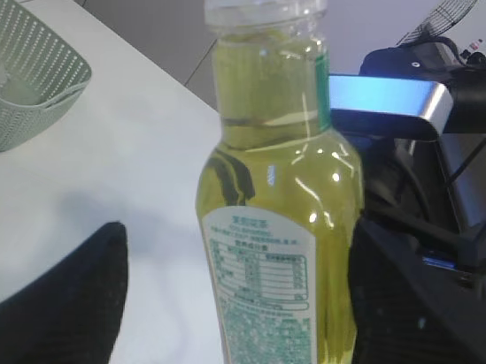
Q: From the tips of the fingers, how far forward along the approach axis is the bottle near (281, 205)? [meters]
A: about 0.008 meters
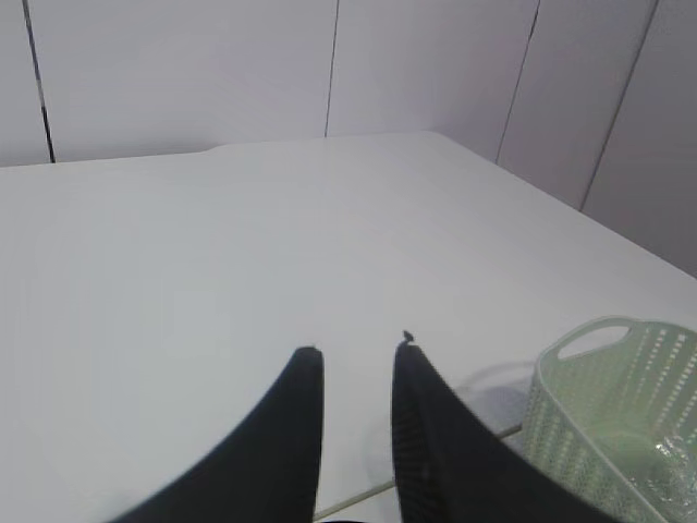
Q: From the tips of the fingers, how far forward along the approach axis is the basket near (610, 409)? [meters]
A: about 0.222 meters
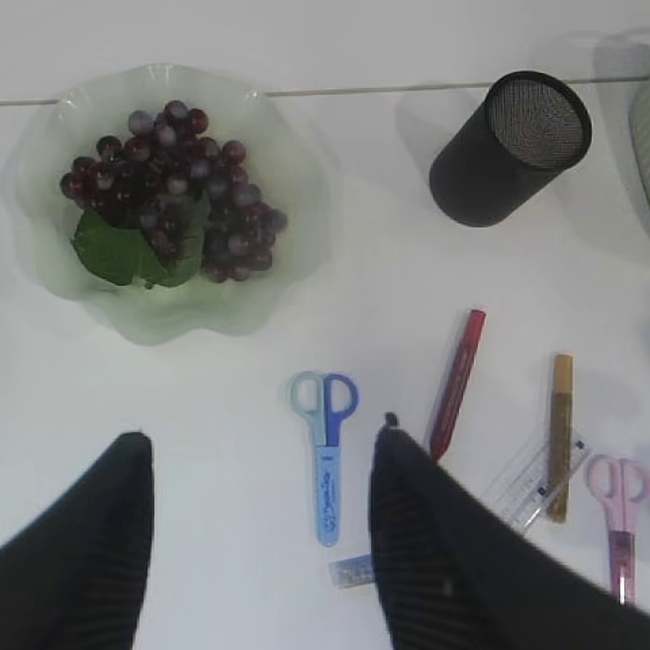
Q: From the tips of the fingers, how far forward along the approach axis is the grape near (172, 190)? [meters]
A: about 0.388 meters
